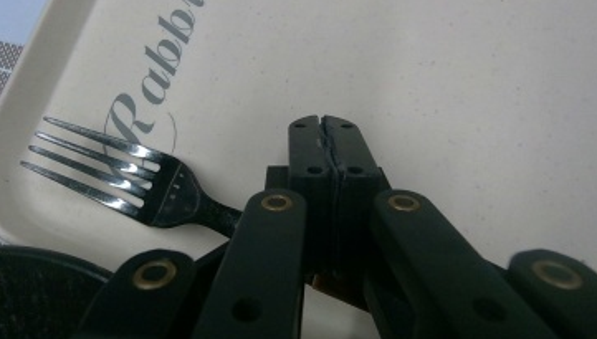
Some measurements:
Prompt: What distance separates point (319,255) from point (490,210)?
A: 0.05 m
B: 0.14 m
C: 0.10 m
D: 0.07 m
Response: A

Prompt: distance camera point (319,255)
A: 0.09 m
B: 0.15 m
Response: A

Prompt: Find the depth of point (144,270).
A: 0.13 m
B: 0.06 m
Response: B

